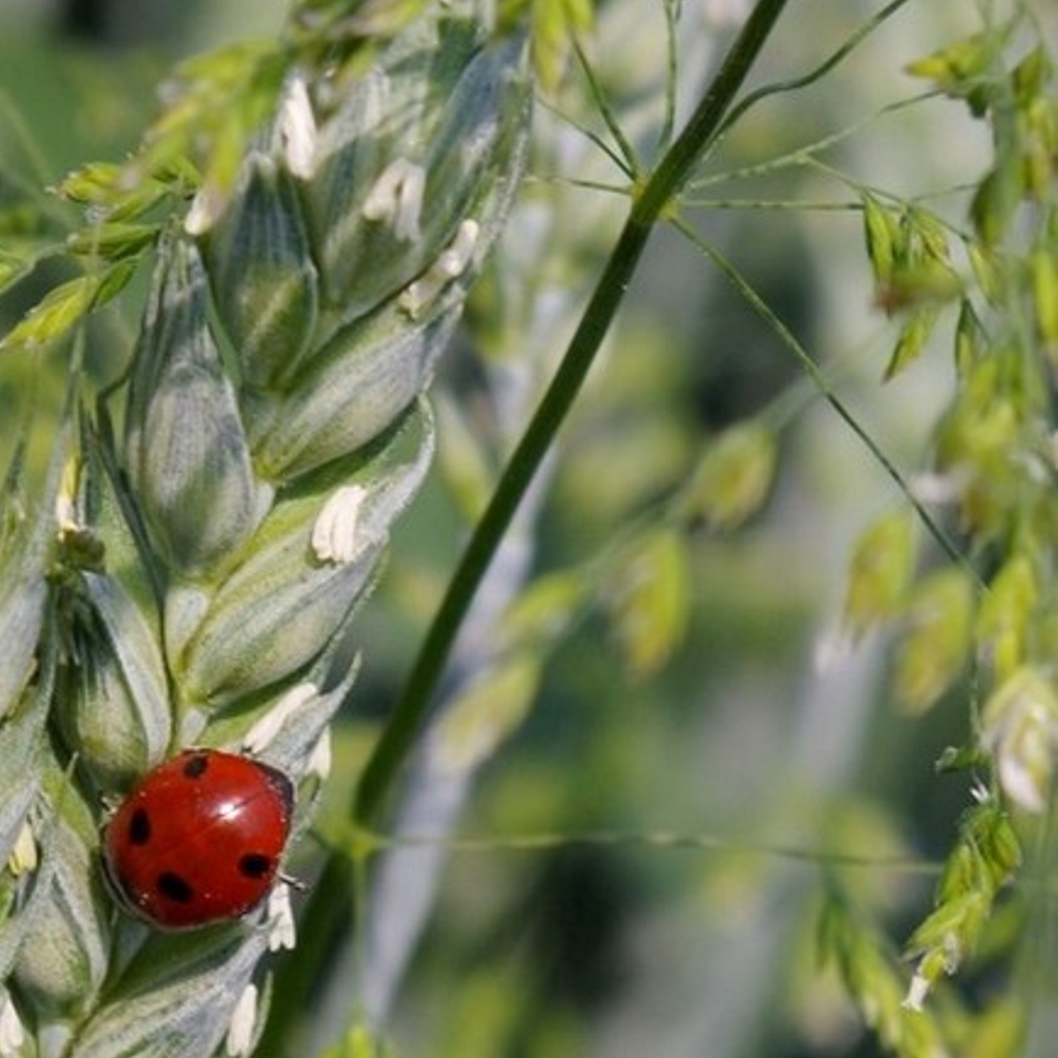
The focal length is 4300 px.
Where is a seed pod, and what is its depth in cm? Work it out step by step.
Position in the image: (186, 427)
Opposite edges: (171, 237), (203, 574)
Apparent size = sqrt((203 - 171)^2 + (574 - 237)^2) = 339 px
Real size ≈ 1.1 cm
Distance = focal length * real size / apparent size = 4300 * 1.1 / 339 = 14.0 cm
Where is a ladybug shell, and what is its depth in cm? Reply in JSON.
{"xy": [198, 839], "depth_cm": 13.9}
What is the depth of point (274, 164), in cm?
14.2
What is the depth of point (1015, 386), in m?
0.134
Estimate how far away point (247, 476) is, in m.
0.144
